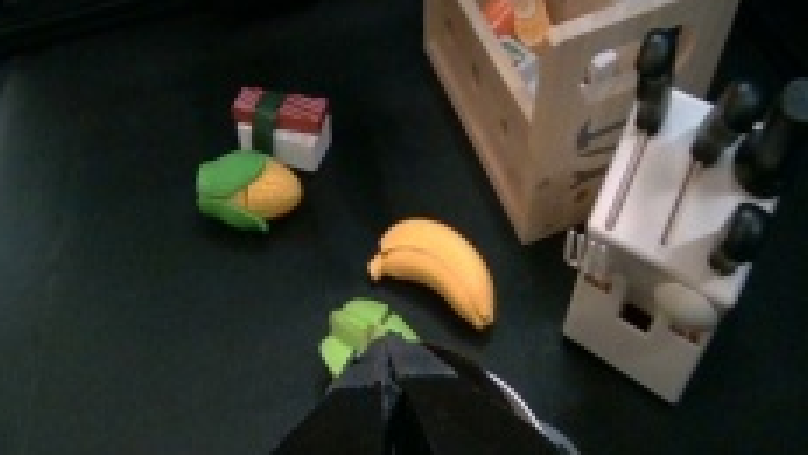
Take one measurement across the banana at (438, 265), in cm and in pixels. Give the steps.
Physical size: about 8.1 cm
Edge pixels: (383, 238), (493, 292)
Size in pixels = sqrt((493 - 383)^2 + (292 - 238)^2) = 123 px
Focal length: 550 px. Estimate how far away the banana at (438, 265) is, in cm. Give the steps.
Distance from the camera = focal length * physical size / size in pixels = 550 * 8.1 / 123 = 36.2 cm
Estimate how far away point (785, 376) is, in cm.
32.6
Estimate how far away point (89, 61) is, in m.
0.566
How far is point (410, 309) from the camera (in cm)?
37.1
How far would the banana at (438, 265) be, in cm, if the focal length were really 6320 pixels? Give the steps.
Distance from the camera = focal length * physical size / size in pixels = 6320 * 8.1 / 123 = 416.2 cm
